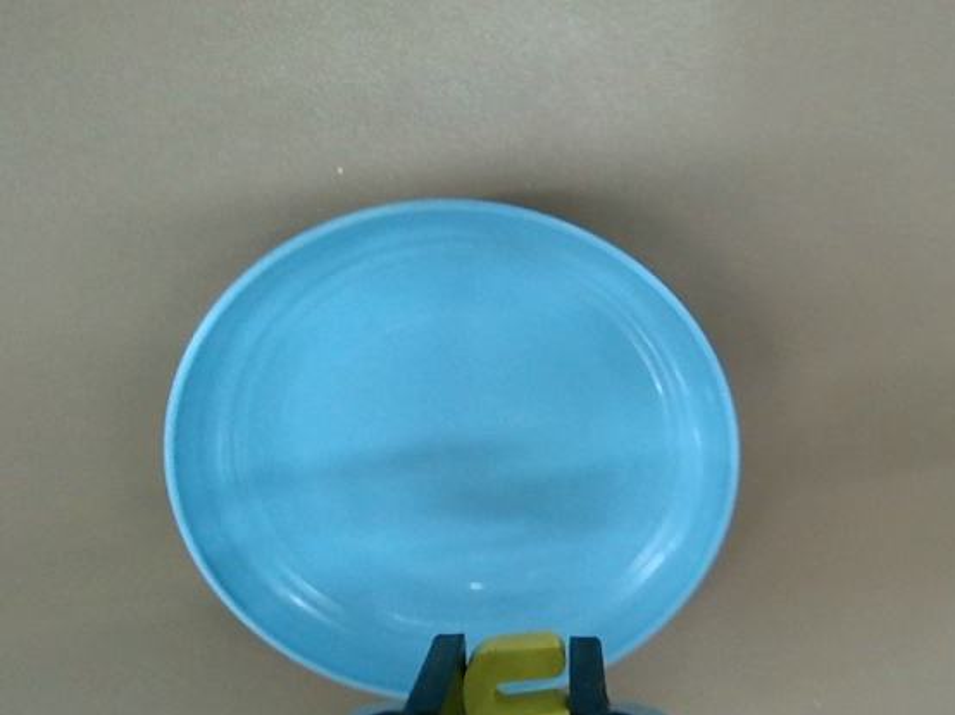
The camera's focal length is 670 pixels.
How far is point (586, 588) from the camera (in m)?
0.27
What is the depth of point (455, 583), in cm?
26.9
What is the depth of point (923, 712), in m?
0.34
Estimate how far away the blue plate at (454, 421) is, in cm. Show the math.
Physical size ≈ 19.0 cm
Opposite edges: (168, 486), (729, 396)
Size in the image = √((729 - 168)² + (486 - 396)²) = 568 px
Distance from the camera = focal length · physical size / size in the image = 670 · 19.0 / 568 = 22.4 cm
